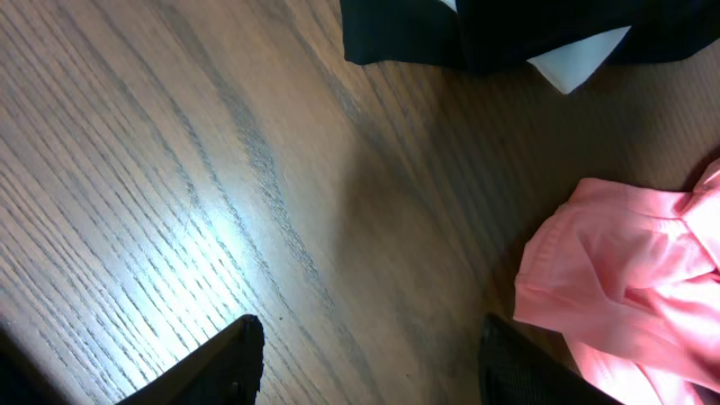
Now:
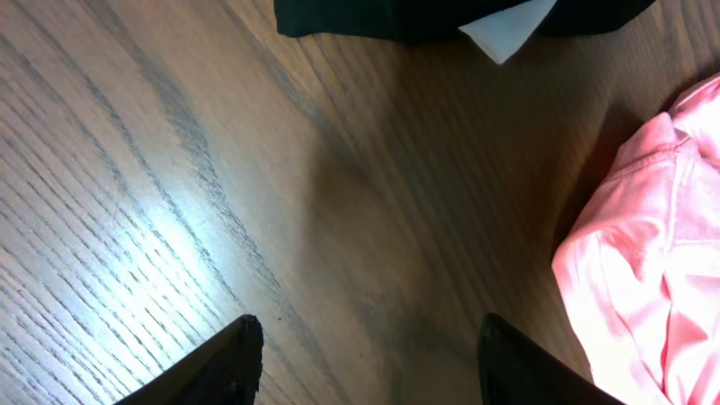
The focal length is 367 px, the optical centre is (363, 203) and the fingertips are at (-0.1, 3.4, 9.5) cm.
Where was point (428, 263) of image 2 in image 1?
[478, 285]
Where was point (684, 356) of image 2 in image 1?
out of view
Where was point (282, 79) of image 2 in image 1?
[346, 103]
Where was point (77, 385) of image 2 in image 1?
[142, 382]
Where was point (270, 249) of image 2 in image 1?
[325, 264]
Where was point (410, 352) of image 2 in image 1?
[457, 377]
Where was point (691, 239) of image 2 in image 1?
out of view
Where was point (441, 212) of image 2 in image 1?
[494, 234]
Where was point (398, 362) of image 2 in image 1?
[444, 386]
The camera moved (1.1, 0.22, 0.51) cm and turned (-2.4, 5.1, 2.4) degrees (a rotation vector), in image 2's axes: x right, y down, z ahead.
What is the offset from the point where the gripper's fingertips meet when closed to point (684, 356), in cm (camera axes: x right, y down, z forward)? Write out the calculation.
In image 1: out of view, so can't triangulate
Depth ≈ 21.1 cm
Right of the camera ≈ 18.7 cm
Down from the camera ≈ 8.9 cm
Offset = (right, down, depth) - fingertips = (18.7, 8.9, 21.1) - (-0.1, 3.4, 9.5) = (18.8, 5.5, 11.6) cm
Between the fingers? no
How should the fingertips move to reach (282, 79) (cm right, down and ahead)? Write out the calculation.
In image 1: (346, 103)
Lens distortion: small
Corrected for the turn = (346, 103) rotated by (2.4, -5.1, -2.4) degrees = (308, 87)
Shift in x = 308 - 282 = 26 px
Pixels from centre = 308 - 363 = -55 px
Depth = (focal length × move right - pixels from centre × move ahead) / shift = (367 × 1.1 - (-55) × 0.51) / 26 = (403.7 - (-28.05)) / 26 = 431.75 / 26 = 16.6 cm
Right of the camera = (x - centre x) × depth / focal length = (282 - 363) × 16.6 / 367 = -3.7 cm
Down from the camera = (y - centre y) × depth / focal length = (79 - 203) × 16.6 / 367 = -5.6 cm
Offset = (right, down, depth) - fingertips = (-3.7, -5.6, 16.6) - (-0.1, 3.4, 9.5) = (-3.6, -9.0, 7.1) cm
Between the fingers? no
